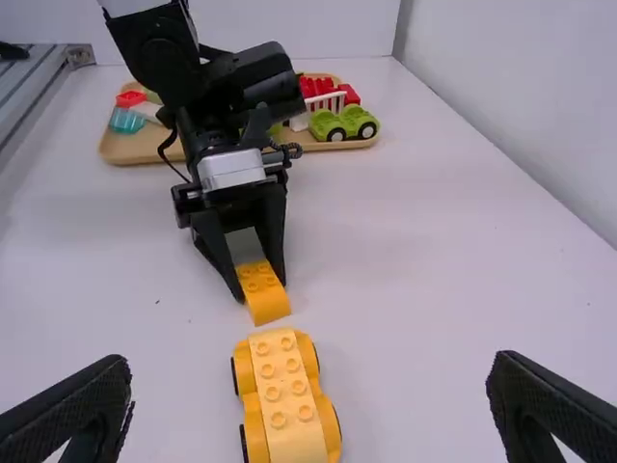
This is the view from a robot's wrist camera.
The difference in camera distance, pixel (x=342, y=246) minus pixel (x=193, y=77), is 0.076 m.
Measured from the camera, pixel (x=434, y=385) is 0.280 m away.
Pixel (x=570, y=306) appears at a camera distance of 0.342 m.
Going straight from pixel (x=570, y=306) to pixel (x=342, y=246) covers 0.216 m.
